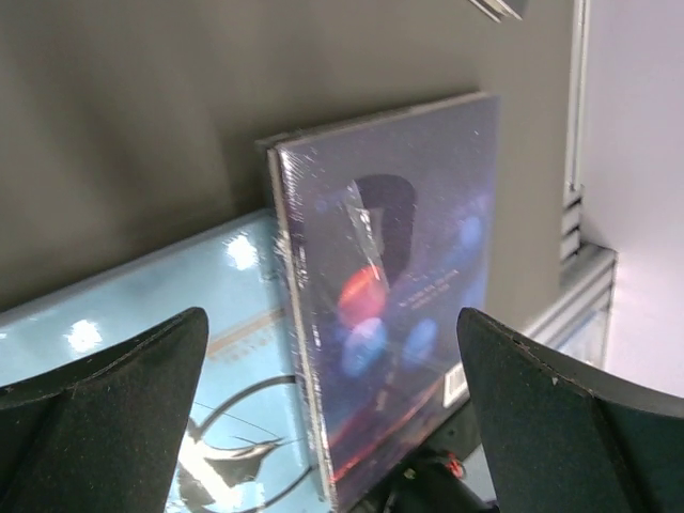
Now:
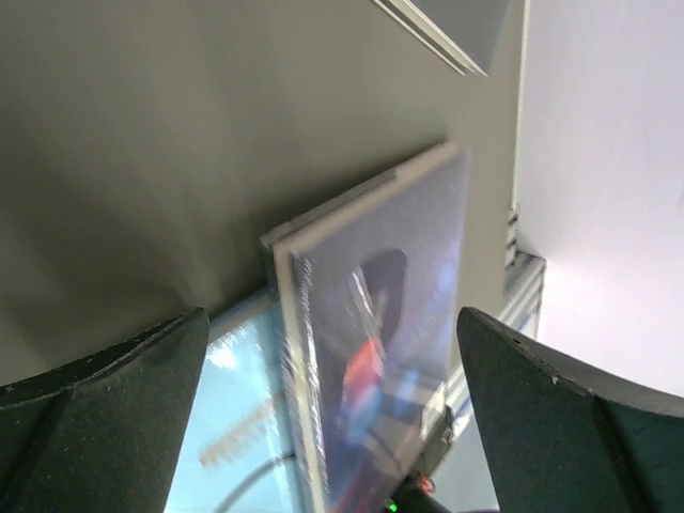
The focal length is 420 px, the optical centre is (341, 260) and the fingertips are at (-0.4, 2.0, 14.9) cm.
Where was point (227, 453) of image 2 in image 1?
[223, 351]
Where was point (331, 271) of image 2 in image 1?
[320, 177]
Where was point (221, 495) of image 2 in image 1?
[219, 394]
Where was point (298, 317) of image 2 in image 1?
[287, 218]
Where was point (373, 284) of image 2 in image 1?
[371, 205]
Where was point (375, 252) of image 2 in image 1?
[375, 173]
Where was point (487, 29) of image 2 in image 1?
out of view
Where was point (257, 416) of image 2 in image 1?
[255, 326]
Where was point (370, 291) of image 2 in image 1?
[367, 211]
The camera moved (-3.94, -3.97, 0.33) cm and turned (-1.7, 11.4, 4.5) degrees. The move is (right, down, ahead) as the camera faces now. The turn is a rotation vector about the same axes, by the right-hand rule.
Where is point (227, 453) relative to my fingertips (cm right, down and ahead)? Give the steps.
Same point in image 1: (223, 351)
Lens distortion: small
Corrected for the turn = (223, 351) rotated by (1.7, -11.4, -4.5) degrees = (135, 358)
Shift in y = 358 - 453 = -95 px
Pixels from centre = 358 - 260 = 98 px
Depth = (focal length × move down - pixels from centre × move ahead) / shift = (420 × (-3.97) - 98 × 0.33) / (-95) = (-1667.4 - 32.34) / (-95) = -1699.74 / (-95) = 17.9 cm
Right of the camera = (x - centre x) × depth / focal length = (227 - 341) × 17.9 / 420 = -4.9 cm
Down from the camera = (y - centre y) × depth / focal length = (453 - 260) × 17.9 / 420 = 8.2 cm
Offset = (right, down, depth) - fingertips = (-4.9, 8.2, 17.9) - (-0.4, 2.0, 14.9) = (-4.5, 6.2, 3.0) cm
Between the fingers? no
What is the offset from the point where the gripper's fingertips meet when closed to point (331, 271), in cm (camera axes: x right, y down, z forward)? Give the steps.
Same point in image 1: (320, 177)
Lens distortion: small
Corrected for the turn = (320, 177) rotated by (1.7, -11.4, -4.5) degrees = (227, 166)
Shift in y = 166 - 271 = -105 px
Pixels from centre = 166 - 260 = -94 px
Depth = (focal length × move down - pixels from centre × move ahead) / shift = (420 × (-3.97) - (-94) × 0.33) / (-105) = (-1667.4 - (-31.02)) / (-105) = -1636.38 / (-105) = 15.6 cm
Right of the camera = (x - centre x) × depth / focal length = (331 - 341) × 15.6 / 420 = -0.4 cm
Down from the camera = (y - centre y) × depth / focal length = (271 - 260) × 15.6 / 420 = 0.4 cm
Offset = (right, down, depth) - fingertips = (-0.4, 0.4, 15.6) - (-0.4, 2.0, 14.9) = (0.0, -1.6, 0.7) cm
Between the fingers? no
